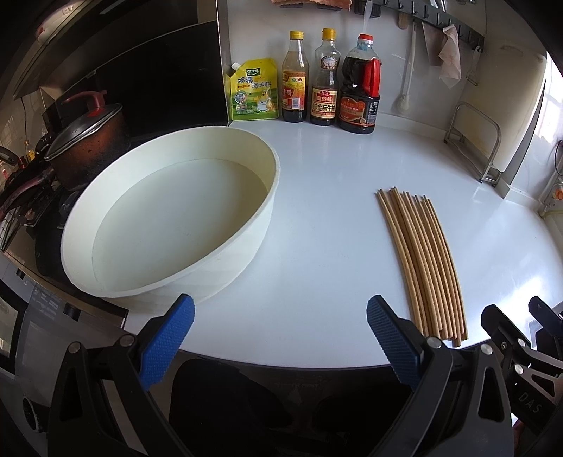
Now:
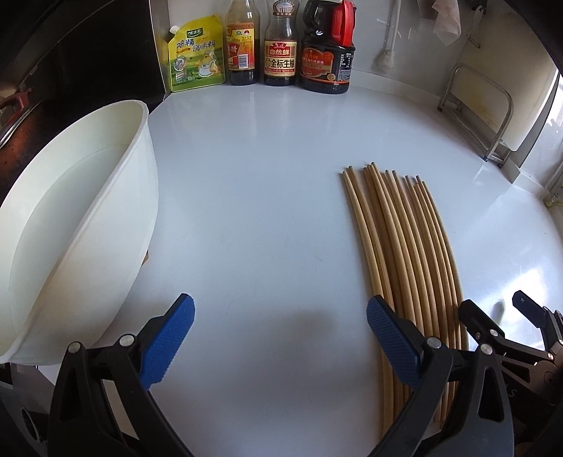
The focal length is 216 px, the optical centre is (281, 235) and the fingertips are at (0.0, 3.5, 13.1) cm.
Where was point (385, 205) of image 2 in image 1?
[406, 219]
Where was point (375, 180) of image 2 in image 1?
[398, 199]
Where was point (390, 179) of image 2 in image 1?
[406, 198]
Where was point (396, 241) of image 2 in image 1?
[417, 249]
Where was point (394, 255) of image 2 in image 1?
[417, 260]
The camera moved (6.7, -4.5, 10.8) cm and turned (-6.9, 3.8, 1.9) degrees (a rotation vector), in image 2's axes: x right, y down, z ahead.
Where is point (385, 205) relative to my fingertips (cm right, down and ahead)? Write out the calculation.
Match in image 1: (406, 219)
Lens distortion: too large to triangulate
Depth by eye: about 17.1 cm
Right of the camera: about 9.1 cm
Down from the camera: about -2.6 cm
Offset = (right, down, depth) - fingertips = (9.1, -2.6, 17.1) - (0.0, 3.5, 13.1) = (9.1, -6.1, 4.0) cm
Between the fingers? no
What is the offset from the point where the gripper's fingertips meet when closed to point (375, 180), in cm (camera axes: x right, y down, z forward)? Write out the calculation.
Match in image 1: (398, 199)
Lens distortion: too large to triangulate
Depth by eye: about 19.0 cm
Right of the camera: about 9.2 cm
Down from the camera: about -5.3 cm
Offset = (right, down, depth) - fingertips = (9.2, -5.3, 19.0) - (0.0, 3.5, 13.1) = (9.2, -8.8, 5.9) cm
Between the fingers? no
